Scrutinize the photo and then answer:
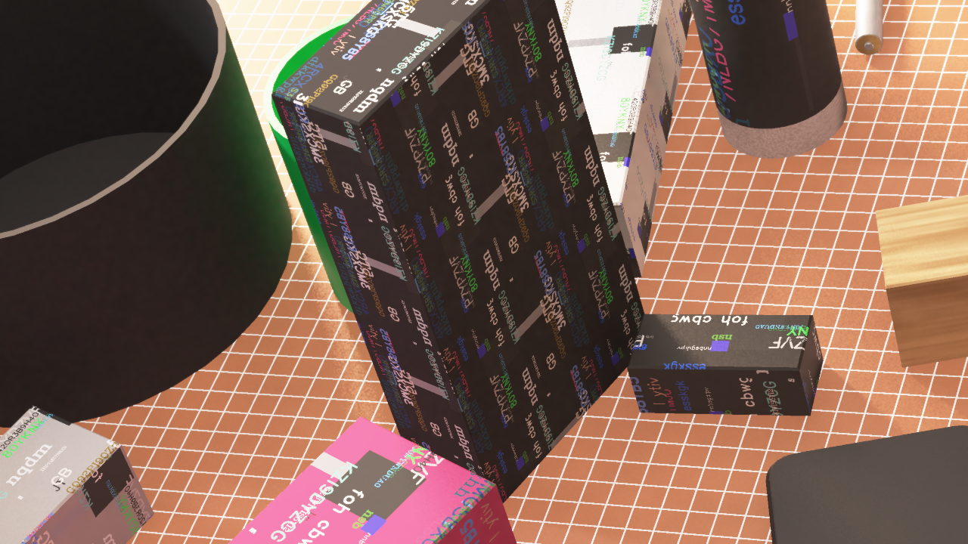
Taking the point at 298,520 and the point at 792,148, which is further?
the point at 792,148

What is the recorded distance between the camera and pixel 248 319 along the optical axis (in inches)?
43.25

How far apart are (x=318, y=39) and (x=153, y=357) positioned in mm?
132

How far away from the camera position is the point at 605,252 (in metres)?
1.002

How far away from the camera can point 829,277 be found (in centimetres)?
104.3

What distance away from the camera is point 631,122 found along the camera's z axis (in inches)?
42.25

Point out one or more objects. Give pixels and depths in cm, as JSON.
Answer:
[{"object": "box", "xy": [726, 364], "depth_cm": 99.0}]

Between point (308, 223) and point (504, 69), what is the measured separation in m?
0.167

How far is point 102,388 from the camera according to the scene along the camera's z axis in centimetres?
107.4

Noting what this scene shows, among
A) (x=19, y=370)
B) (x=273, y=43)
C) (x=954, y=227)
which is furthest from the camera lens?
(x=273, y=43)

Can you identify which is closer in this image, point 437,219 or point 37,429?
point 437,219

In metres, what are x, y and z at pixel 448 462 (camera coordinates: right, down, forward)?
(-0.011, 0.059, 0.907)

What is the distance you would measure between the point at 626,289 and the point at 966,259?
120 mm

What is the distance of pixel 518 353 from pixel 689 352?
0.061 m

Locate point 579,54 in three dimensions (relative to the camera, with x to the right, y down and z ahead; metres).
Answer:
(0.036, -0.083, 1.110)

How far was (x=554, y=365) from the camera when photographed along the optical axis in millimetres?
999

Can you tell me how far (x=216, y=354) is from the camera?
1091 millimetres

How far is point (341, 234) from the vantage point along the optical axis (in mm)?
937
